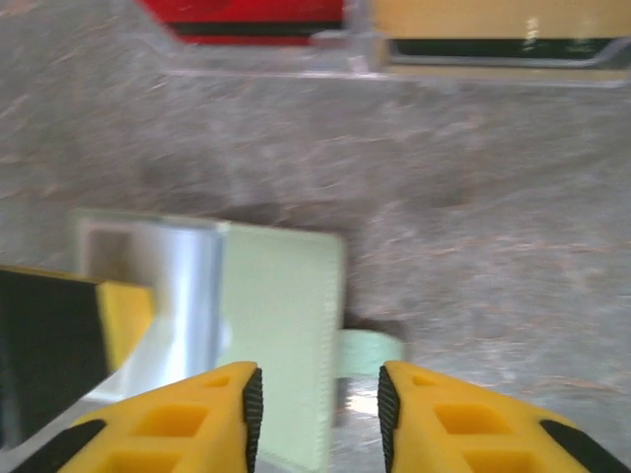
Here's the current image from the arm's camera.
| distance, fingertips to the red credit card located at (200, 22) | 151 mm |
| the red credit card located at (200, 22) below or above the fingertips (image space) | above |
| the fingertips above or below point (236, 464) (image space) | above |
